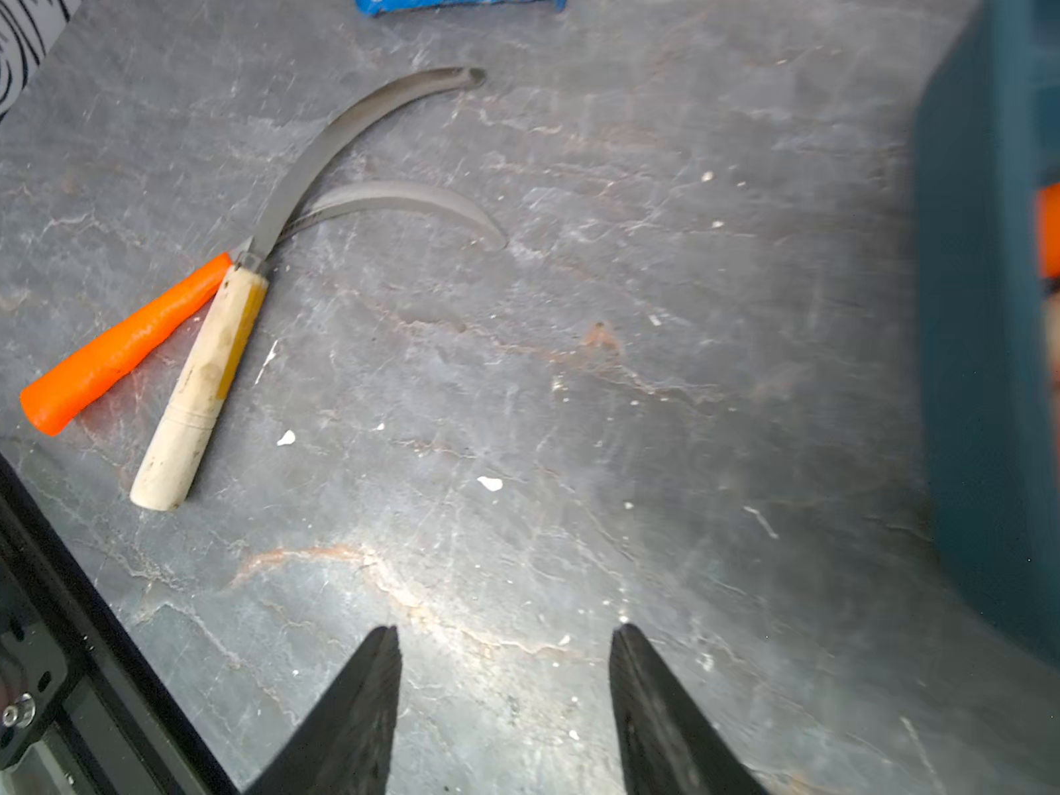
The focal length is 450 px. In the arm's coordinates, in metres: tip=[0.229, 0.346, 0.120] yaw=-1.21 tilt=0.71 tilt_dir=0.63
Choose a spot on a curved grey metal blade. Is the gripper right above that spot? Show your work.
Curved grey metal blade: at (386, 194)
Going straight down, the gripper lands at: (563, 573)
Error right in the picture ≈ -0.094 m
Error up in the picture ≈ 0.185 m
Picture right, in the arm's axes = (cos(yaw), sin(yaw)) = (cos(-1.21), sin(-1.21)) = (0.353, -0.936)
Picture up, in the arm's axes = (-sin(yaw), cos(yaw)) = (0.936, 0.353)
Move = error right × picture right + error up × picture up = -0.094 × (0.353, -0.936) + 0.185 × (0.936, 0.353) = (0.140, 0.153) m
New position = tip + move = (0.229, 0.346) + (0.140, 0.153) = (0.369, 0.499) m
Length of the move = √(0.140² + 0.153²) = 0.207 m
Lined up (within 0.02 m)? 0.207 ≥ 0.02, so no
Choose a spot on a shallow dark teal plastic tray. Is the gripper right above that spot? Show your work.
Shallow dark teal plastic tray: at (1013, 111)
Going straight down, the gripper lands at: (563, 573)
Error right in the picture ≈ 0.134 m
Error up in the picture ≈ 0.126 m
Picture right, in the arm's axes = (cos(yaw), sin(yaw)) = (cos(-1.21), sin(-1.21)) = (0.353, -0.936)
Picture up, in the arm's axes = (-sin(yaw), cos(yaw)) = (0.936, 0.353)
Move = error right × picture right + error up × picture up = 0.134 × (0.353, -0.936) + 0.126 × (0.936, 0.353) = (0.165, -0.081) m
New position = tip + move = (0.229, 0.346) + (0.165, -0.081) = (0.394, 0.265) m
Length of the move = √(0.165² + (-0.081)²) = 0.184 m
Lined up (within 0.02 m)? 0.184 ≥ 0.02, so no
